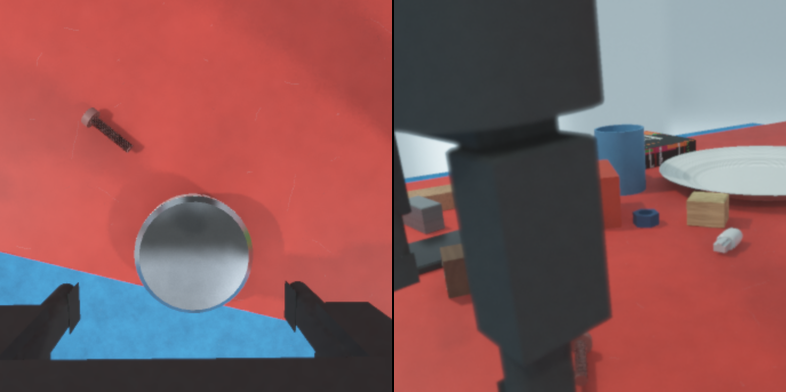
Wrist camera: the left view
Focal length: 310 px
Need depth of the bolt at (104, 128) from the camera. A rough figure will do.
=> 23 cm
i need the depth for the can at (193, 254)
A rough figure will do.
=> 22 cm
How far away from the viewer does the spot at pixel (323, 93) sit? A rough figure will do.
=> 25 cm
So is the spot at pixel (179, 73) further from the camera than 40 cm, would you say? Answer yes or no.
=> no
